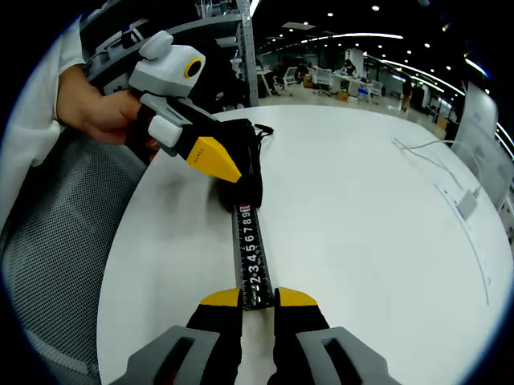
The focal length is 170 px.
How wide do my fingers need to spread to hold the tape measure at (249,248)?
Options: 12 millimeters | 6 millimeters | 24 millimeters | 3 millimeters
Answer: 24 millimeters
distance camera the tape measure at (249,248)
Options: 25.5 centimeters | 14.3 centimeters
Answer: 14.3 centimeters
